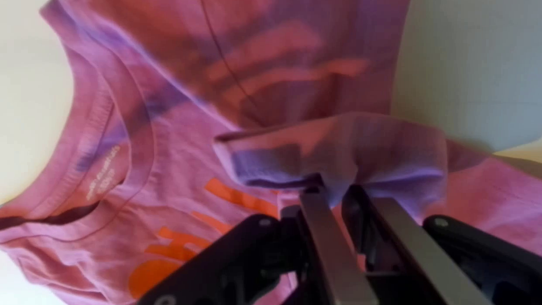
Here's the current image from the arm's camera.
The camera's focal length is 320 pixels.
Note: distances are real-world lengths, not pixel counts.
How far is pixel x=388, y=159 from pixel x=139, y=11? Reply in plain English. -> Around 12.1cm.
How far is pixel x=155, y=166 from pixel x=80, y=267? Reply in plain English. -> Around 9.1cm.
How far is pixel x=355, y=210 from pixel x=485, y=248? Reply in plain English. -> Around 5.1cm.
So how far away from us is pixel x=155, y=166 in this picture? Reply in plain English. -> Around 16.9cm.
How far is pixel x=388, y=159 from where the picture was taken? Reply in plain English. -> 14.3cm.
